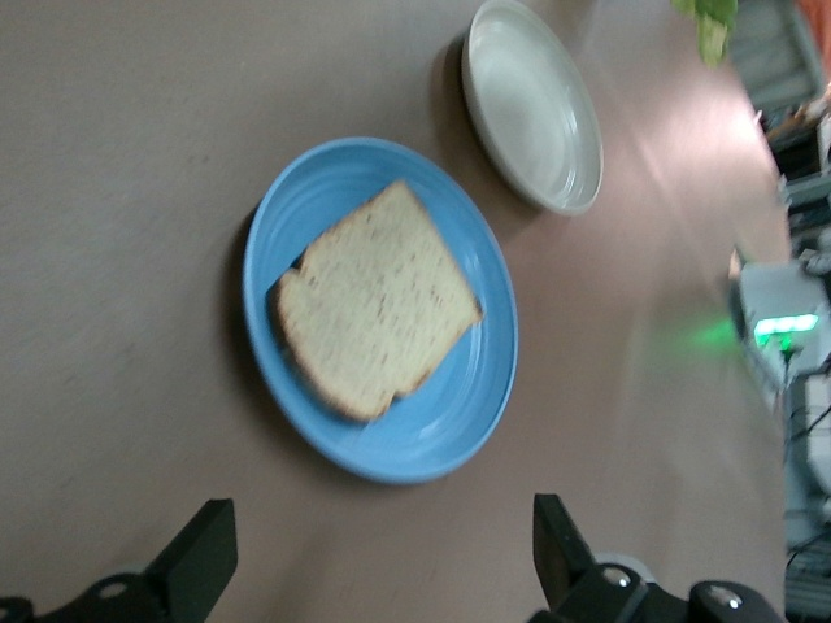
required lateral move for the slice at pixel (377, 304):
left
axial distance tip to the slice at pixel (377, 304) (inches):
5.1
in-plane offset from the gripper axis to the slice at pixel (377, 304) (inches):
left by 0.6; up by 2.3
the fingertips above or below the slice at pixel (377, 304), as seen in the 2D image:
below
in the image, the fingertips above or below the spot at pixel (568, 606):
above
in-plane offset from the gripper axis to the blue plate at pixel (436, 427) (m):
right by 0.021; down by 0.020
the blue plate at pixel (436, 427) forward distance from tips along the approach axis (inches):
5.9
